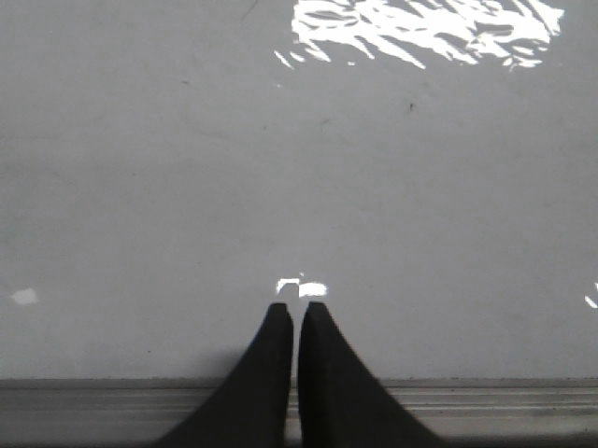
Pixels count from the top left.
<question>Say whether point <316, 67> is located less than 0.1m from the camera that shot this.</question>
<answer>no</answer>
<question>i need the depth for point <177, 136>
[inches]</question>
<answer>Looking through the camera, point <177, 136> is about 6.2in away.</answer>
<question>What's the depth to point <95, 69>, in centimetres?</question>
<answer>The distance from the camera to point <95, 69> is 15.7cm.</answer>
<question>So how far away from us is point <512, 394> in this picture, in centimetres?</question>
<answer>The distance between the lens and point <512, 394> is 16.1cm.</answer>
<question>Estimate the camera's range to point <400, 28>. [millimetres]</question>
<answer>The camera sees point <400, 28> at a depth of 168mm.</answer>
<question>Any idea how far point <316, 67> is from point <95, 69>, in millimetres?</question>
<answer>The distance of point <316, 67> from point <95, 69> is about 75mm.</answer>
